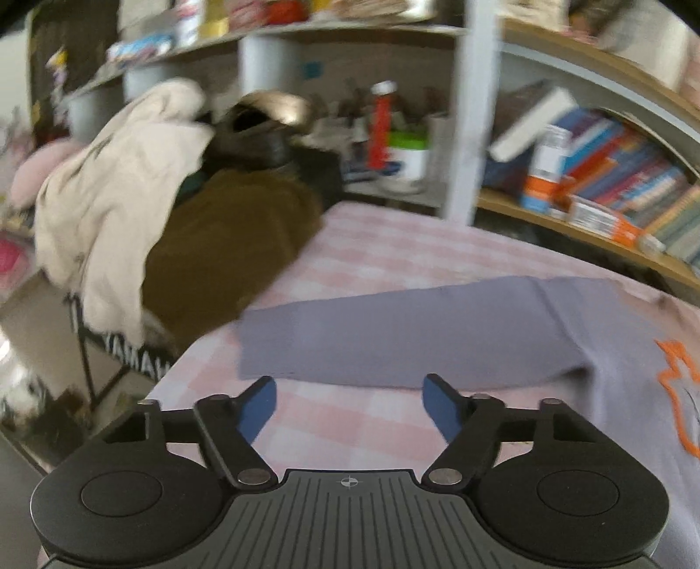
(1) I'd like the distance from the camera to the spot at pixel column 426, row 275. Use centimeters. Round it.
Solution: It's roughly 35 centimeters from the lens.
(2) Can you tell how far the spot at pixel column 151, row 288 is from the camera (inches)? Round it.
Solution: Estimated at 10 inches.
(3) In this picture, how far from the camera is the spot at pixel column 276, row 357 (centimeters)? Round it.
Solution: About 25 centimeters.
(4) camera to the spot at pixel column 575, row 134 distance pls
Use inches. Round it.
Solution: It's 15 inches away.
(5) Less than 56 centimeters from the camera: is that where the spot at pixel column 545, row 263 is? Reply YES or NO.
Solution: YES
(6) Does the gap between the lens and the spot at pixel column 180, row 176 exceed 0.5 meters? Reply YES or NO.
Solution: NO
